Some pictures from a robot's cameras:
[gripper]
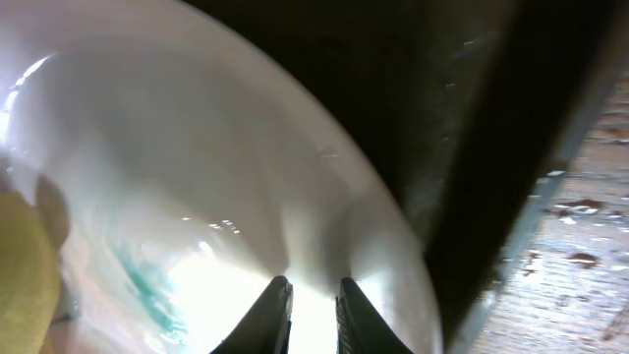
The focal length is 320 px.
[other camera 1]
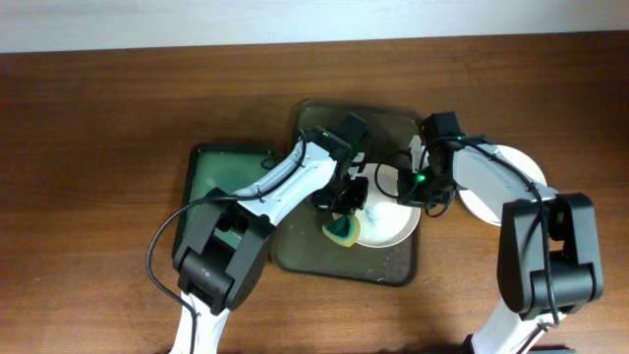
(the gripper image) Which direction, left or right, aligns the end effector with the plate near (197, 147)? Left.
